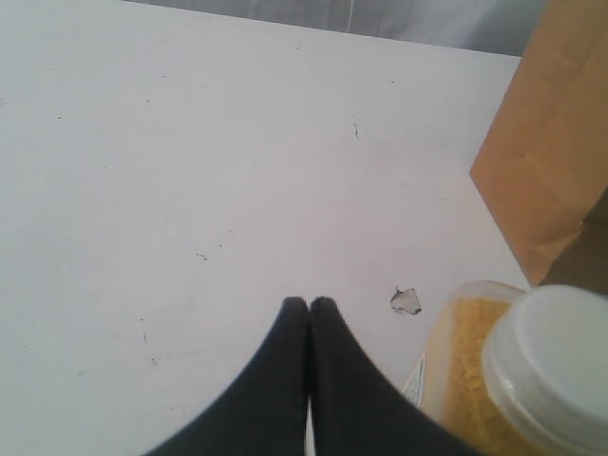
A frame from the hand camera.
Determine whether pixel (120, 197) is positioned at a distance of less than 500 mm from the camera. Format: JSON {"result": true}
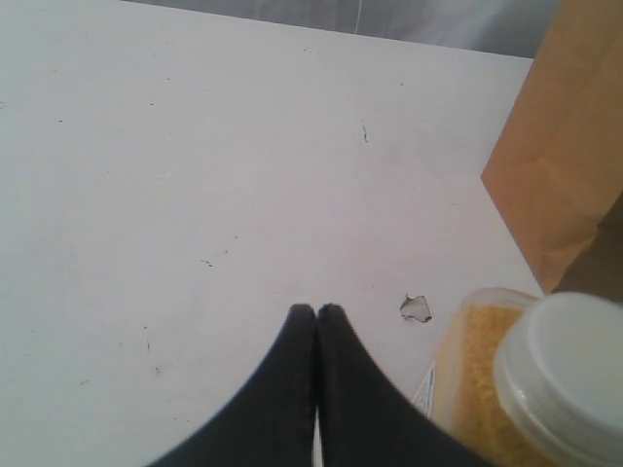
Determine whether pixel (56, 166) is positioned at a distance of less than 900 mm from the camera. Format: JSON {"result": true}
